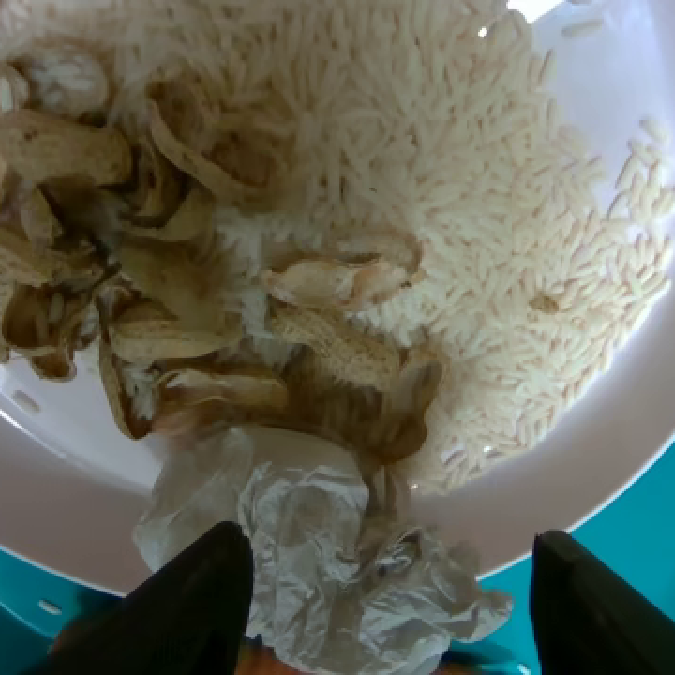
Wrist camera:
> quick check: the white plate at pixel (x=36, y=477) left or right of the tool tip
left
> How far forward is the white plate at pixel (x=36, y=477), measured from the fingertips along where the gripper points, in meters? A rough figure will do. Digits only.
0.04
